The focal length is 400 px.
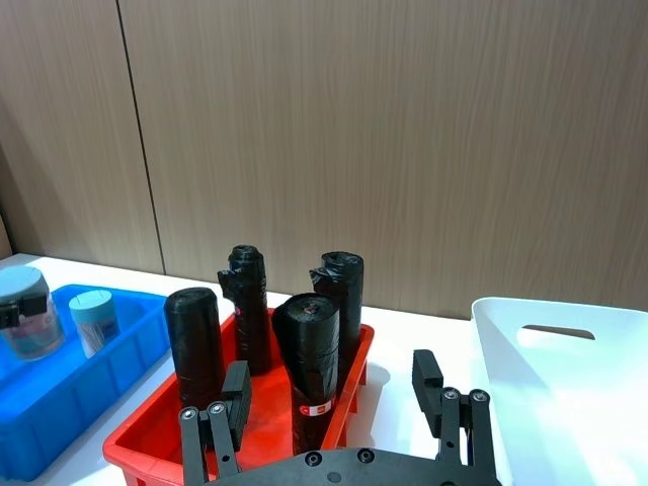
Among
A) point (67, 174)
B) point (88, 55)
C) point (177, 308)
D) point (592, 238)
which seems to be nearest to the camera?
point (177, 308)

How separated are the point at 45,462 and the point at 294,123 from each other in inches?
19.17

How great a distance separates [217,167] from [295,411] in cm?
43.2

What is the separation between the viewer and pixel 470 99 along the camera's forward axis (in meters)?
0.497

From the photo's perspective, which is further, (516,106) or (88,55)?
(88,55)

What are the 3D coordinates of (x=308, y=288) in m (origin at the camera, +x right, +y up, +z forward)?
(-0.024, -0.075, 0.673)

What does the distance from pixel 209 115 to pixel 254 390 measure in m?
0.415

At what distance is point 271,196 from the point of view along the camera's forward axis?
25.04 inches

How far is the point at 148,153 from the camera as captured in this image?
2.234 feet

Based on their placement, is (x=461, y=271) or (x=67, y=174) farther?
(x=67, y=174)

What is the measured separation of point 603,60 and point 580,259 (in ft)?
0.790

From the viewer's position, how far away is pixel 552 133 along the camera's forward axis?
0.481m

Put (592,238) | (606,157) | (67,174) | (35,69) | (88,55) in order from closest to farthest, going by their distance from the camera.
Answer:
(606,157), (592,238), (88,55), (35,69), (67,174)

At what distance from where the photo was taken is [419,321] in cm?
60.5

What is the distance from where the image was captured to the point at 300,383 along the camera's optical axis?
0.326m

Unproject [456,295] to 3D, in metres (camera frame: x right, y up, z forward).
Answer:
(0.199, -0.077, 0.593)

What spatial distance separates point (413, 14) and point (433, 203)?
0.239 meters

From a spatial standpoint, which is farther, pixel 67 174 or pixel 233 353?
pixel 67 174

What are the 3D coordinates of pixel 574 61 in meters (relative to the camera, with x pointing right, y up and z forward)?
(0.286, 0.207, 0.448)

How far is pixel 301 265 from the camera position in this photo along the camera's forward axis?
0.663 meters

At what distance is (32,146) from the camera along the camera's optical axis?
754mm

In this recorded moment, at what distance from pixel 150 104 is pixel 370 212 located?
399 millimetres

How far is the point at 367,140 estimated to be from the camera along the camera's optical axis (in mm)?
556
